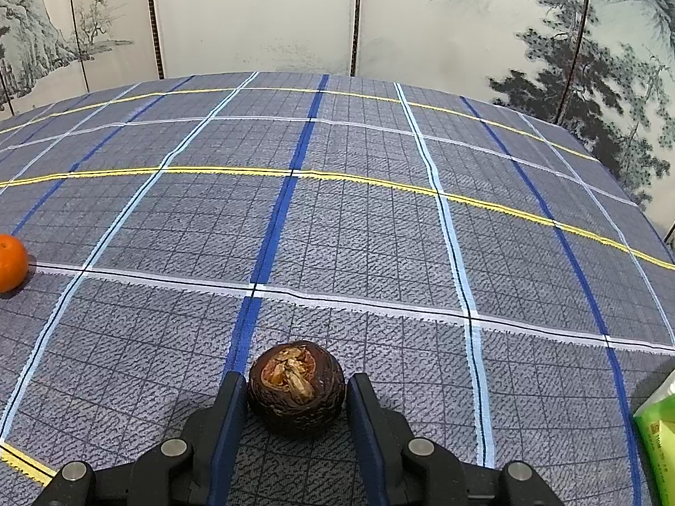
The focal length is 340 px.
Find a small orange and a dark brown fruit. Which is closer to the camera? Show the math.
Small orange: at (10, 264), depth ≈ 14.7 cm
Dark brown fruit: at (296, 381), depth ≈ 10.5 cm
Depths: 10.5 < 14.7
Closer to the camera: dark brown fruit
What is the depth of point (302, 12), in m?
0.567
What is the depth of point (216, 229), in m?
0.188
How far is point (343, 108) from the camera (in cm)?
31.9
